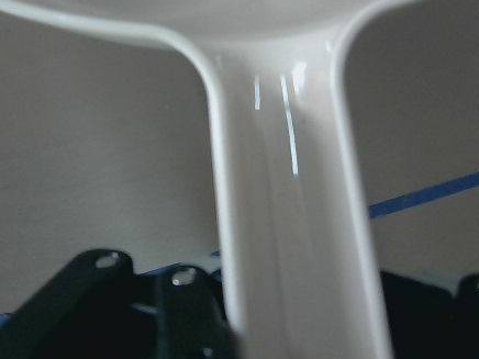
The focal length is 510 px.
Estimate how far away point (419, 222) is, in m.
0.390
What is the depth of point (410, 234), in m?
0.391
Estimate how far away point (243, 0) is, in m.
0.208
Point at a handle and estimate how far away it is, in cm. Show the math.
Position in the image: (305, 311)
Edges: (218, 223), (363, 205)
Apparent size = √((363 − 218)² + (223 − 205)²) = 146 px
Actual size ≈ 3.3 cm
Distance = focal length × actual size / apparent size = 510 × 3.3 / 146 = 11.5 cm
